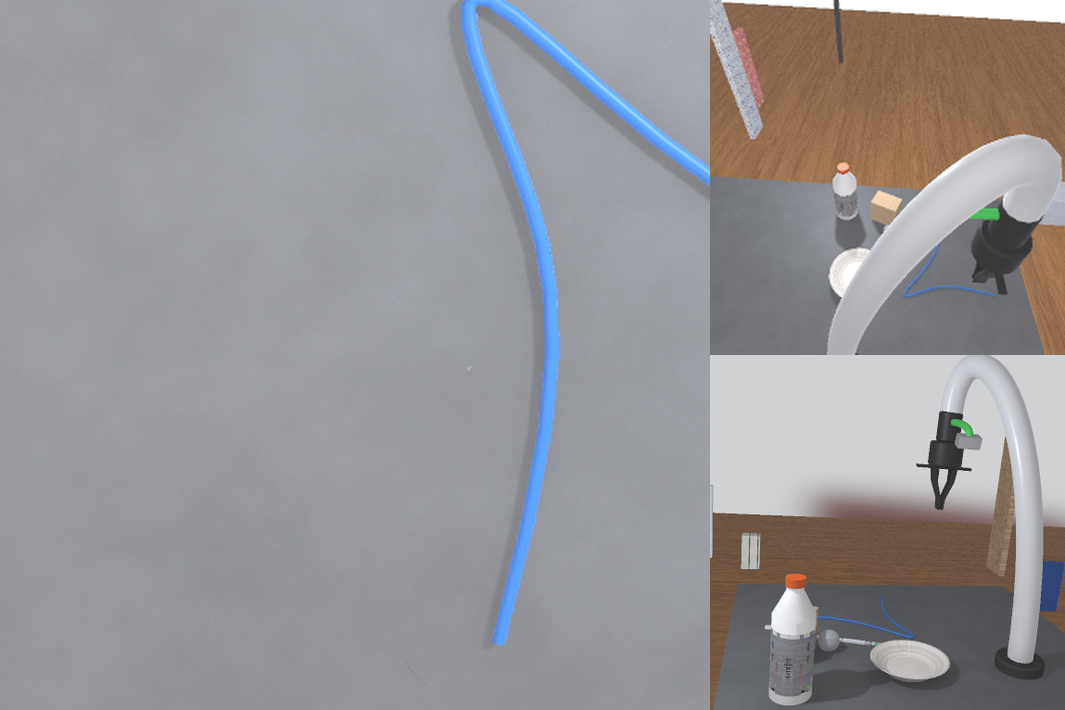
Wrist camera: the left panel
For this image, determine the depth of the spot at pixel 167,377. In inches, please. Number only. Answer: 16
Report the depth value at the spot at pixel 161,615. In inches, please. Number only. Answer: 17
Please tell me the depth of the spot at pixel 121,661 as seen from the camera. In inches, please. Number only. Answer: 17
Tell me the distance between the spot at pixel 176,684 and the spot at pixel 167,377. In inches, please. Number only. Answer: 5
